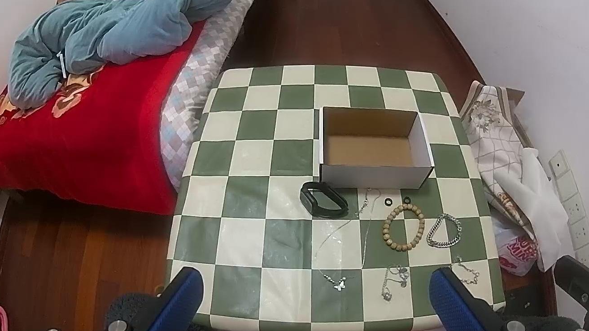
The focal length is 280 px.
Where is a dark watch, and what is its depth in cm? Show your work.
Location: (308, 200)
Edges: (321, 217), (327, 184)
Apparent size = sqrt((327 - 321)**2 + (217 - 184)**2) = 34 px
True size ~ 5.6 cm
Distance from the camera = focal length * true size / apparent size = 280 * 5.6 / 34 = 46.1 cm
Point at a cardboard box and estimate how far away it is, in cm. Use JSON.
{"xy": [368, 148], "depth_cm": 50.9}
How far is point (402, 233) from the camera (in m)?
0.43
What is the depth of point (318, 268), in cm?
40.4
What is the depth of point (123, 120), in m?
0.50
